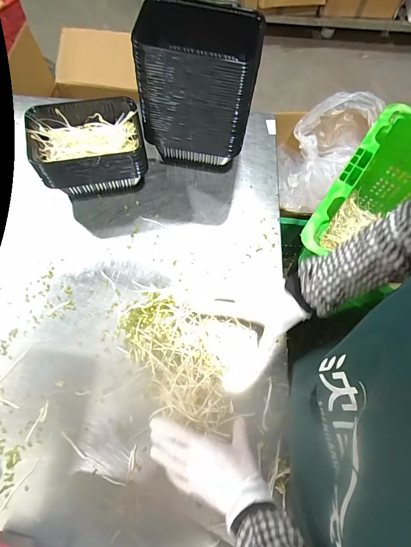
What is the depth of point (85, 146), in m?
0.536
